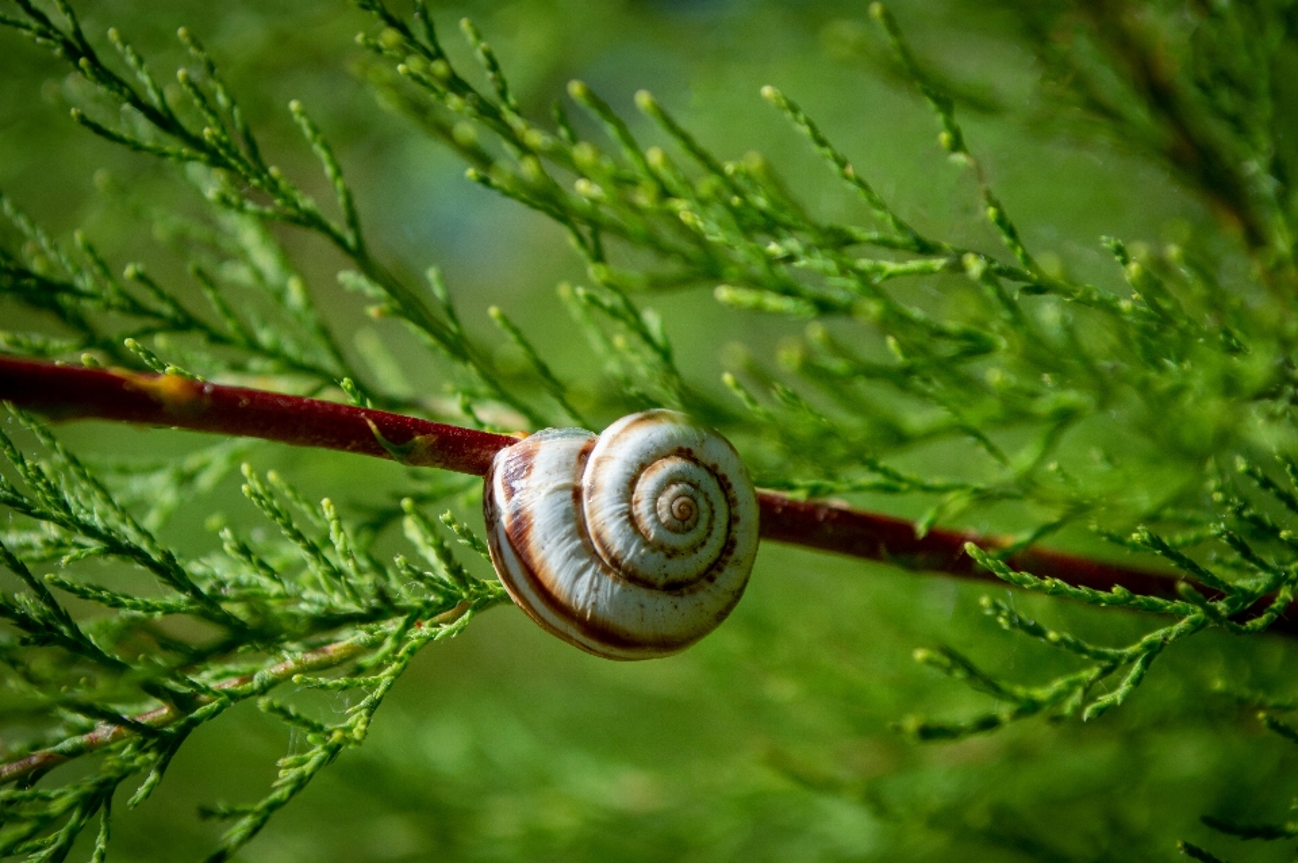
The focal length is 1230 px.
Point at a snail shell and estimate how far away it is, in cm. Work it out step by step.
Location: (623, 532)
Endpoints: (488, 521), (756, 545)
Size in pixels = sqrt((756 - 488)^2 + (545 - 521)^2) = 269 px
Physical size: about 1.6 cm
Depth = focal length * physical size / size in pixels = 1230 * 1.6 / 269 = 7.3 cm
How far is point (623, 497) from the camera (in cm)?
7.4
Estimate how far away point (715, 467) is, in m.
0.074
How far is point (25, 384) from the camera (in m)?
0.063
